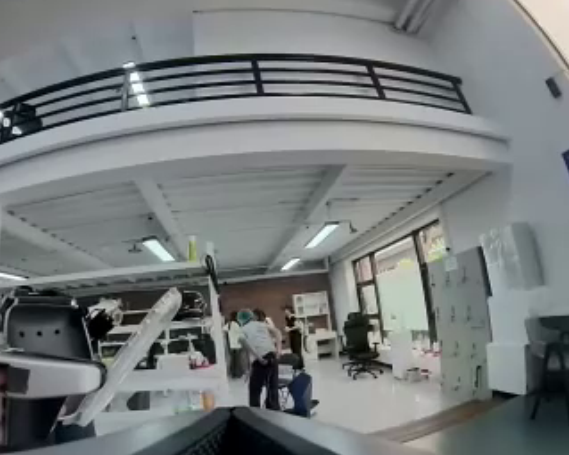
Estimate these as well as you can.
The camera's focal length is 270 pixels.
What's the range from the camera to point (443, 398) in cm? Reply in plain English.
Estimated at 281 centimeters.
Of point (107, 195) and point (184, 122), which sits deeper in the scene? Reply in plain English.
Farther: point (107, 195)
I'd like the distance from the camera to point (90, 261). Use cm. Reply in plain English.
417 centimeters.
